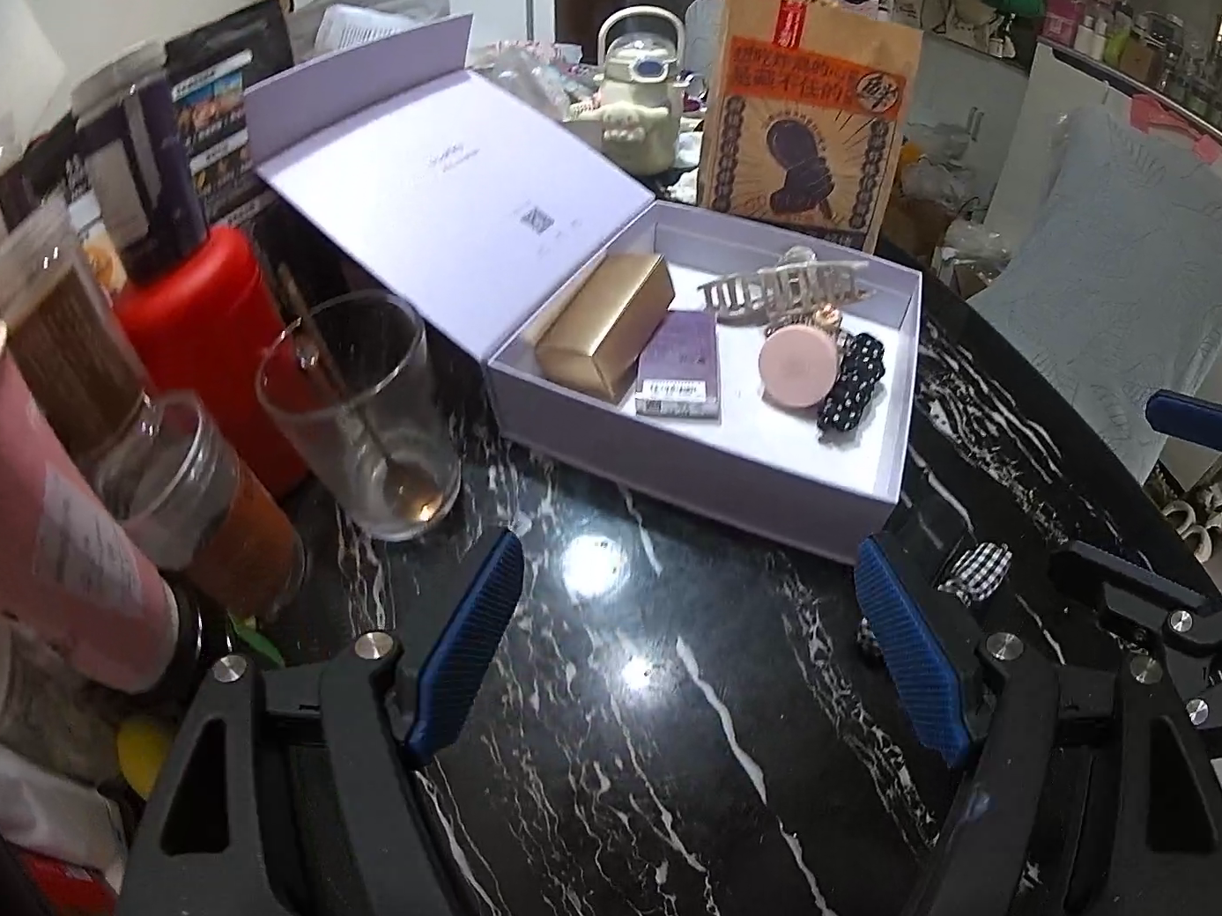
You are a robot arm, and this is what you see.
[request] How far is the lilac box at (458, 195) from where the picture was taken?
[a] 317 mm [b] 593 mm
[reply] a
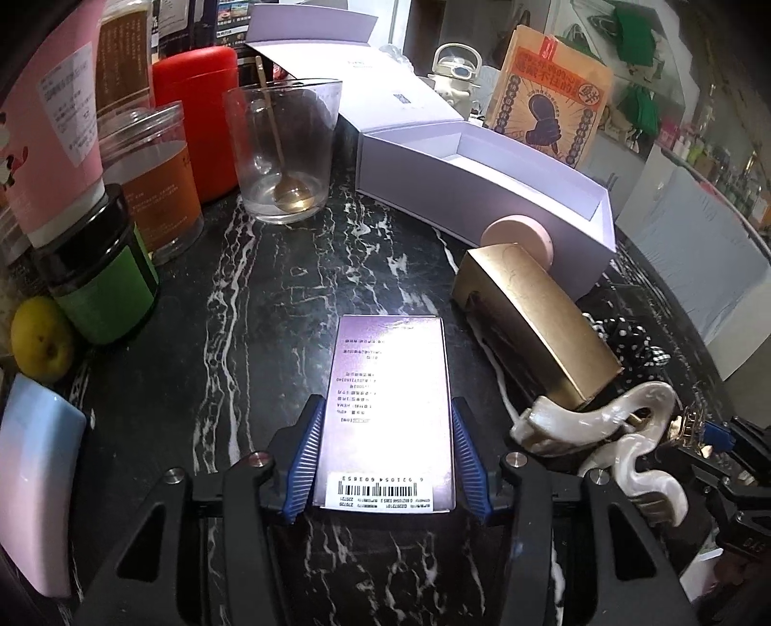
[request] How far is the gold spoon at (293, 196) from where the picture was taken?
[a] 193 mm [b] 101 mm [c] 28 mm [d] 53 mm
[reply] a
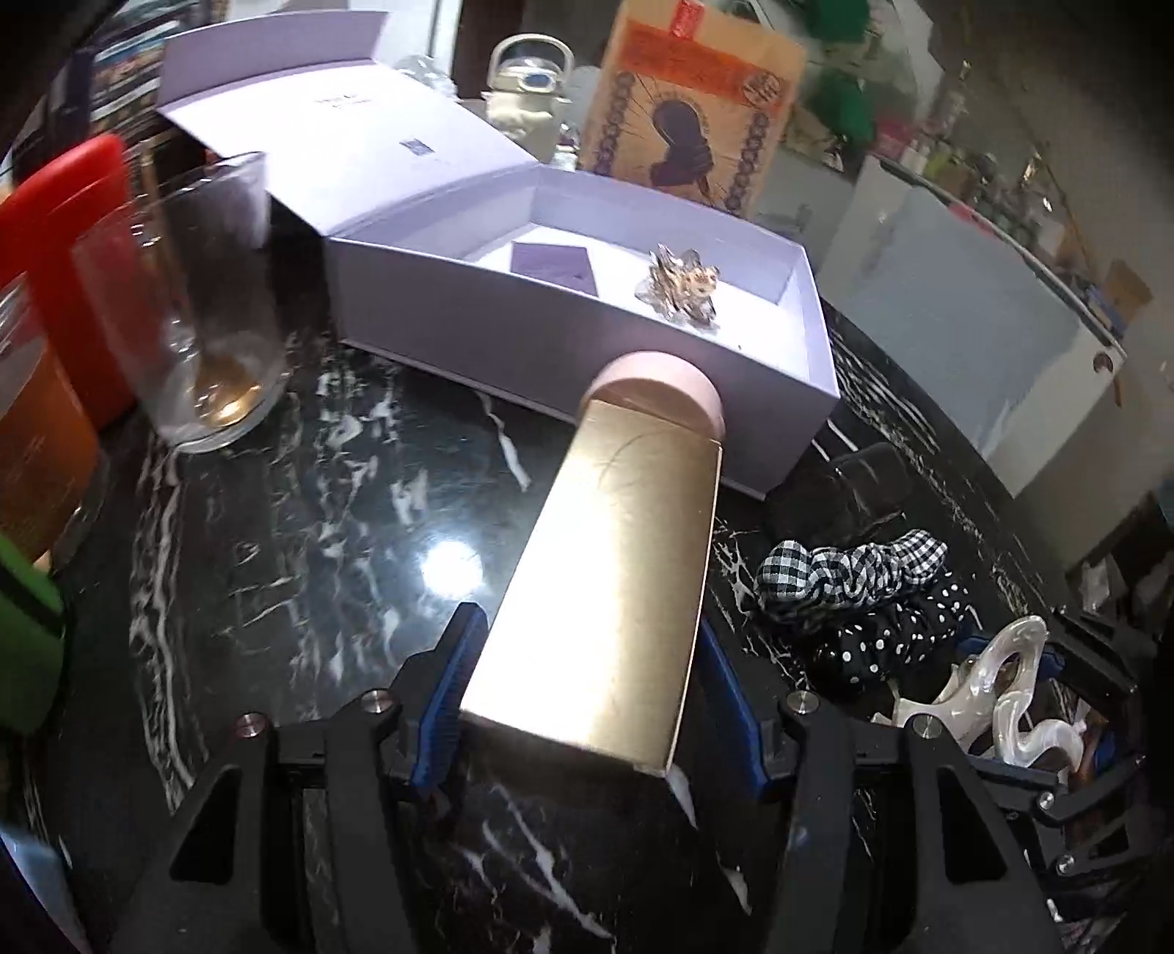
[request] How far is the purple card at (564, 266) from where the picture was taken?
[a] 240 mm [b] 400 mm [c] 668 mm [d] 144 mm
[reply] a
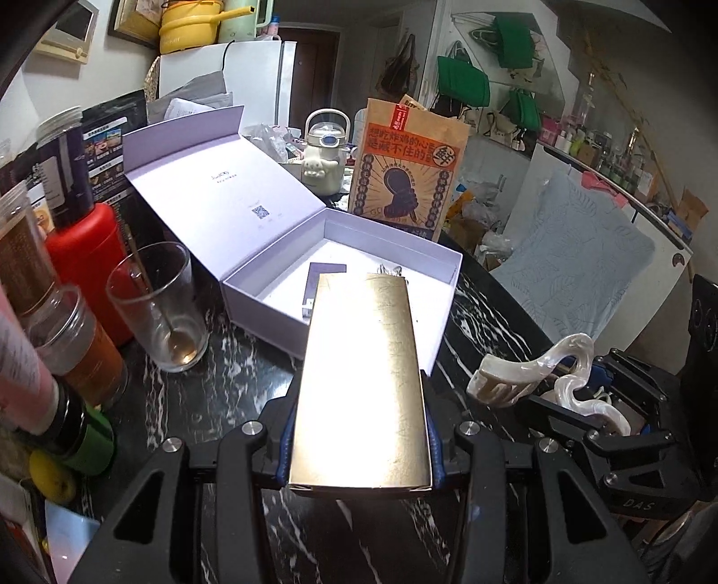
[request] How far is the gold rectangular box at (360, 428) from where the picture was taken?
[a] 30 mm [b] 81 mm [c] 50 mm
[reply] b
